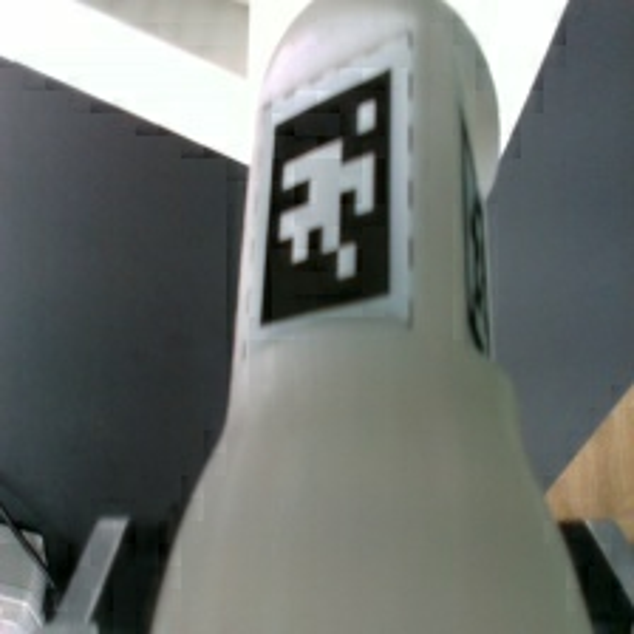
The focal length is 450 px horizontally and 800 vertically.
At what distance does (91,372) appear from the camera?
0.915 ft

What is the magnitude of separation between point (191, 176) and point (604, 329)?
22.6cm

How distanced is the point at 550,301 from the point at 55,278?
0.878 feet

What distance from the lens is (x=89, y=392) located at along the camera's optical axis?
0.288 meters

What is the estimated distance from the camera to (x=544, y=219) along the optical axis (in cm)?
21.7

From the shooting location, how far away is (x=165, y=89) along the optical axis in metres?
0.157

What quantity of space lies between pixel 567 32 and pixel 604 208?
0.062 meters

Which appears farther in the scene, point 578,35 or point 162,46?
point 578,35

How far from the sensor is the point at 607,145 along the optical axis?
0.651ft

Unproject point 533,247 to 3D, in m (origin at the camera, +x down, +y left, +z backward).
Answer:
(-0.018, -0.106, -0.225)

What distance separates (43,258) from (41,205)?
0.023 metres

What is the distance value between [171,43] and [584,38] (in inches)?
6.18

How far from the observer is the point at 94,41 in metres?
0.150

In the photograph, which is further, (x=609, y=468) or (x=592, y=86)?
(x=609, y=468)

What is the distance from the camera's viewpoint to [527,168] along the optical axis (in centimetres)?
20.5

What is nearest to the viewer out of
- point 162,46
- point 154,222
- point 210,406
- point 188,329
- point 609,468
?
point 162,46

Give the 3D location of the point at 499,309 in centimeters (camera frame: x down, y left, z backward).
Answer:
(-0.1, -9.7, -24.5)

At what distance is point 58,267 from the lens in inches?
9.45

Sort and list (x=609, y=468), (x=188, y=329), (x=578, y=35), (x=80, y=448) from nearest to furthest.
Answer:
1. (x=578, y=35)
2. (x=188, y=329)
3. (x=80, y=448)
4. (x=609, y=468)

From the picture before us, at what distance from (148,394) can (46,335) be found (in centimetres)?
6.0

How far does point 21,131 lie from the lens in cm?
20.3

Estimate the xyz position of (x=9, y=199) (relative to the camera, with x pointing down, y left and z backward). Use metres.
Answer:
(-0.031, 0.153, -0.220)
